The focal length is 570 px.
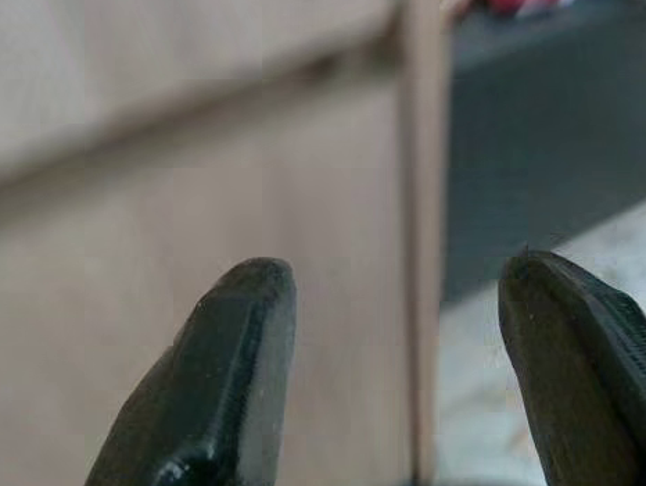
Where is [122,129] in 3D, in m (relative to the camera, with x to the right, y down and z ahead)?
(-0.064, -0.036, 0.183)

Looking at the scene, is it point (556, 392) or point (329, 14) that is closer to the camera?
point (556, 392)

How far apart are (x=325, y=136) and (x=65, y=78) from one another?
0.097 m

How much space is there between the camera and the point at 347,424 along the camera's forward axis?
397 mm

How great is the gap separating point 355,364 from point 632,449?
300 mm

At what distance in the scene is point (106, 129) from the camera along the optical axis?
180 millimetres

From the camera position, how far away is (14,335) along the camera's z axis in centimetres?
21.4

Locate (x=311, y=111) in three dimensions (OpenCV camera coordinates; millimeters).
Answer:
(-4, -50, 215)

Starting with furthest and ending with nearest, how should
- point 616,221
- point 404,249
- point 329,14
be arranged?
point 616,221
point 404,249
point 329,14

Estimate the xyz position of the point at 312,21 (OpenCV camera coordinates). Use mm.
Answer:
(-3, -74, 188)

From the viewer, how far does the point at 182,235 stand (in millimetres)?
222

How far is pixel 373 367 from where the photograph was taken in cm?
36.5

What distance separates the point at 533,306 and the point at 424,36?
136mm

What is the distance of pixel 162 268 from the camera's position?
8.95 inches

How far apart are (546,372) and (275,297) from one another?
4.1cm

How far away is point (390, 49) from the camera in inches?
8.32

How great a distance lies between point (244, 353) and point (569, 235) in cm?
80.9

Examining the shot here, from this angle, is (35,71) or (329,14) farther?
(329,14)

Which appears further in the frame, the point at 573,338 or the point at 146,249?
the point at 146,249

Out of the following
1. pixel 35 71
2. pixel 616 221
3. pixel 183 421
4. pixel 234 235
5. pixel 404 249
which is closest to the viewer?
pixel 183 421

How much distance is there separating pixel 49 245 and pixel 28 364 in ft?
0.192

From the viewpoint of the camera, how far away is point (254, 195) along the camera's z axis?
227 mm

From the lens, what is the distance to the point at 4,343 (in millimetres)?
214
